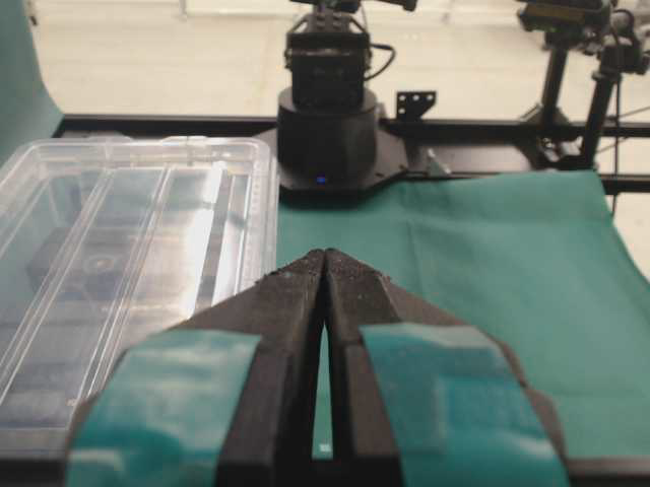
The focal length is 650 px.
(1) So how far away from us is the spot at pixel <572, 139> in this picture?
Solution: 33.7 inches
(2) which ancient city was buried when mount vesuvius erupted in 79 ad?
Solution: pompeii was buried by the eruption, along with nearby herculaneum.
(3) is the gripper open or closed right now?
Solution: closed, or very nearly
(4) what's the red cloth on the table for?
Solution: the cloth is green, not red
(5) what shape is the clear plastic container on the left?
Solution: it's a rectangular box with rounded corners.
